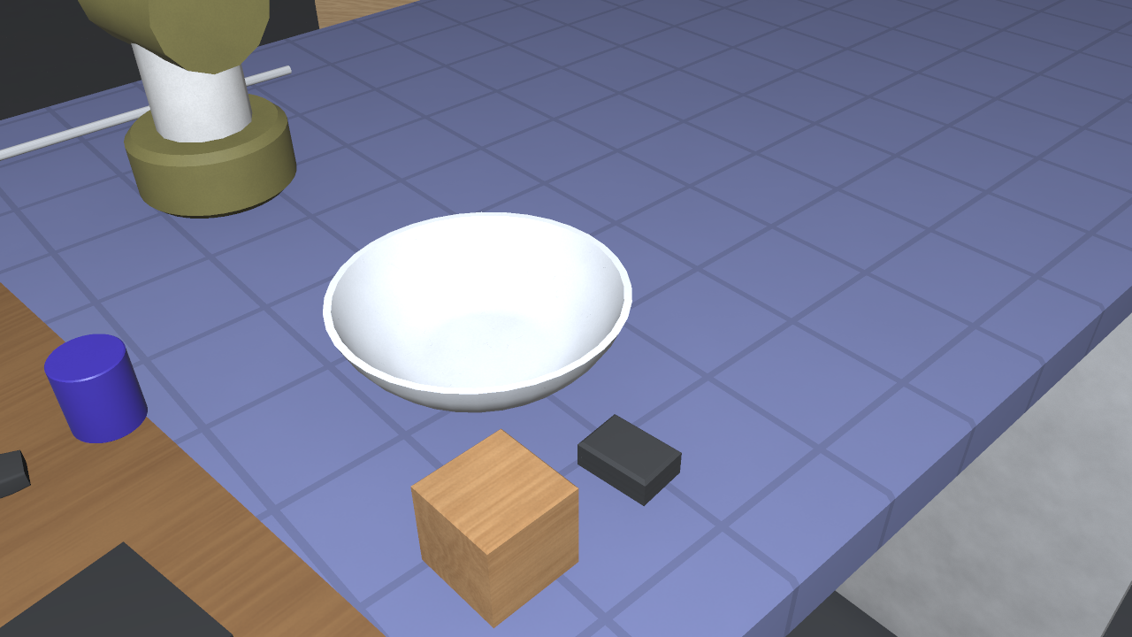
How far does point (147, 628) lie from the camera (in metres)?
0.278

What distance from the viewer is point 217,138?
1.531ft

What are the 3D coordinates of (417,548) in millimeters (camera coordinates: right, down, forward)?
(-48, 74, 312)

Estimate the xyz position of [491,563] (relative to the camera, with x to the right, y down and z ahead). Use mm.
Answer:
(-21, 68, 269)

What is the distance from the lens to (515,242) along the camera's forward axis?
413mm

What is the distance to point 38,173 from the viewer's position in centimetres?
51.3

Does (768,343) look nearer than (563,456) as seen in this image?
No

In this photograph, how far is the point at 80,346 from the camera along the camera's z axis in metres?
0.347

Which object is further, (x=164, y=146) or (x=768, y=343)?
(x=164, y=146)

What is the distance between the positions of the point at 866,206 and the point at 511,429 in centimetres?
23.1

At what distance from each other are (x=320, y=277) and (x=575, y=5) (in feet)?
1.206

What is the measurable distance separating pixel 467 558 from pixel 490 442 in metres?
0.038

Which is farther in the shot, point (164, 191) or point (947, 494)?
point (947, 494)

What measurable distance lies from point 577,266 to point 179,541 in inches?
7.20

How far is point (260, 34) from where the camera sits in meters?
0.450

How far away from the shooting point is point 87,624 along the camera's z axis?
280 millimetres

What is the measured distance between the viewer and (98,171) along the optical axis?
0.515m
